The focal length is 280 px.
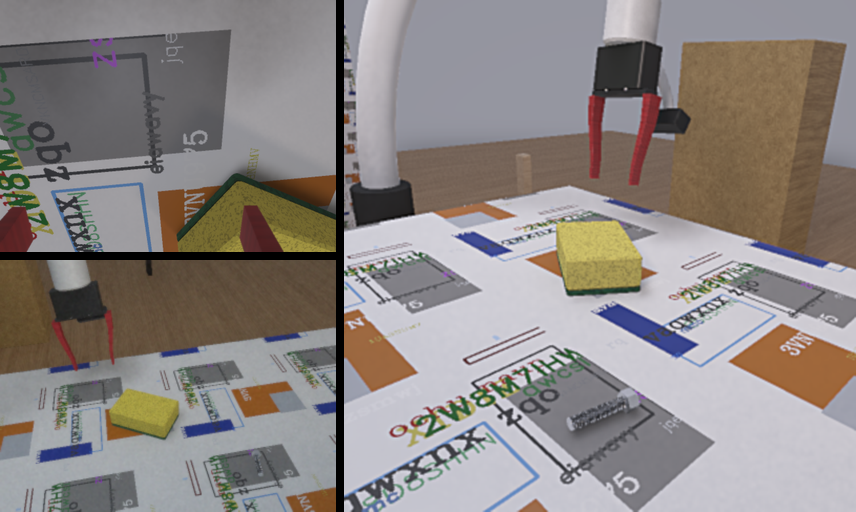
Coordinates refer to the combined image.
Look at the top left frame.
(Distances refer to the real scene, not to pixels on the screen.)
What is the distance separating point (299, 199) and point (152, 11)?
15.9cm

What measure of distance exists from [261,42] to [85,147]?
10.6cm

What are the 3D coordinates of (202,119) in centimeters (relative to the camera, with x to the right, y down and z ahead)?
(1.9, -0.4, 15.1)

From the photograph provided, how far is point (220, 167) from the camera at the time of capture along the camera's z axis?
17.2cm

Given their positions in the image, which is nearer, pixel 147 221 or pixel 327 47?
pixel 327 47

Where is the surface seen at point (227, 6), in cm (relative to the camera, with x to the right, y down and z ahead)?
(2.5, -5.1, 11.9)

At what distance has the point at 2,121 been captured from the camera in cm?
14.1

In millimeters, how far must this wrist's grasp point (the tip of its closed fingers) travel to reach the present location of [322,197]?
160

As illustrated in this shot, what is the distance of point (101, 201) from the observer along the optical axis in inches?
7.10

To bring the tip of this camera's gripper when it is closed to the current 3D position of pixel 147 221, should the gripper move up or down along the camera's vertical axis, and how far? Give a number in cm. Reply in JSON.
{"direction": "down", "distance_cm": 3.5}

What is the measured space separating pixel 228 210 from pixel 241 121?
0.054 metres

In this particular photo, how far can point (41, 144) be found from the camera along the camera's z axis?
0.496 ft

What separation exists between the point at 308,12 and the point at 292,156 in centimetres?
8.5

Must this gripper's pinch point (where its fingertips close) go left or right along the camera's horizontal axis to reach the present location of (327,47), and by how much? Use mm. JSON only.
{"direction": "right", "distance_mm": 87}

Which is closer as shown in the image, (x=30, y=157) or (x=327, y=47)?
(x=327, y=47)

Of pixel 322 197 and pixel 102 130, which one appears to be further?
pixel 322 197

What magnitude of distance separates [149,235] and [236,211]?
78 millimetres

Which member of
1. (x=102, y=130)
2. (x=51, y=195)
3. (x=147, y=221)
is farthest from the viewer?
(x=147, y=221)

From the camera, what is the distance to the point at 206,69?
135 millimetres

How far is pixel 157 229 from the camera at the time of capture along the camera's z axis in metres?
0.202

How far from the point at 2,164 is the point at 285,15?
16.5 centimetres

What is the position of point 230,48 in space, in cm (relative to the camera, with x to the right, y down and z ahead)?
(2.9, -3.6, 13.0)

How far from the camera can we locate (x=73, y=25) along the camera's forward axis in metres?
0.118

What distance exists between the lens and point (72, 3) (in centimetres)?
11.3

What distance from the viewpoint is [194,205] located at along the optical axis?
0.190 metres

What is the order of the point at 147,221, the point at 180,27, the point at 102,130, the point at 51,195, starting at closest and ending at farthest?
1. the point at 180,27
2. the point at 102,130
3. the point at 51,195
4. the point at 147,221

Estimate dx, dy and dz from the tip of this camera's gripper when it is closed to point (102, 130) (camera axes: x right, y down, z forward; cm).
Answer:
(-2.5, -2.9, 5.8)
